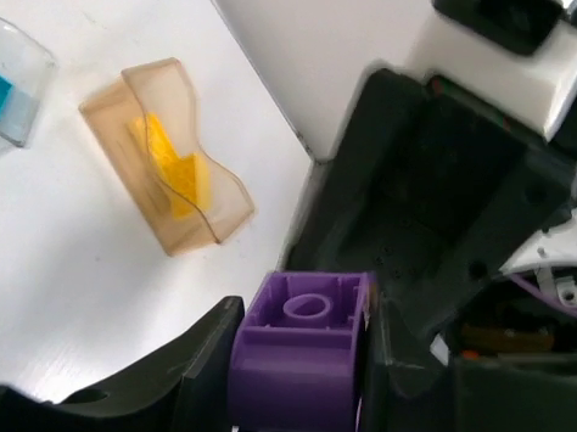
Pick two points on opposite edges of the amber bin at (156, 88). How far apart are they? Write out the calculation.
Real size ~ 16.1 cm
Edge pixels: (122, 73), (223, 242)
Apparent size = sqrt((223 - 122)**2 + (242 - 73)**2) = 197 px
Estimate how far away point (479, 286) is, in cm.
17.0
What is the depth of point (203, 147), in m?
0.543
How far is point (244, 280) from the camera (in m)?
0.548
